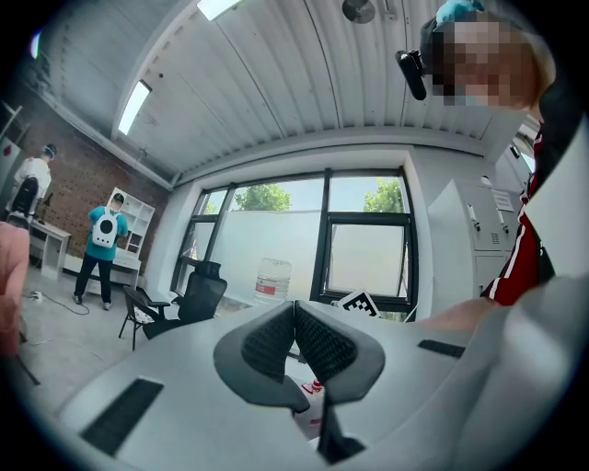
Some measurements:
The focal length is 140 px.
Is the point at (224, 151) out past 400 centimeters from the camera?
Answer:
Nope.
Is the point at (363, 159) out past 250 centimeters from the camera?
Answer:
Nope.
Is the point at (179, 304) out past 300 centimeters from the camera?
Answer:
Nope.
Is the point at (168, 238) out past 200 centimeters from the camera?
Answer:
Yep.
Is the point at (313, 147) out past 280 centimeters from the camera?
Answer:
Nope.
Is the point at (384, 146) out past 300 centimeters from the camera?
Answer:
Nope.
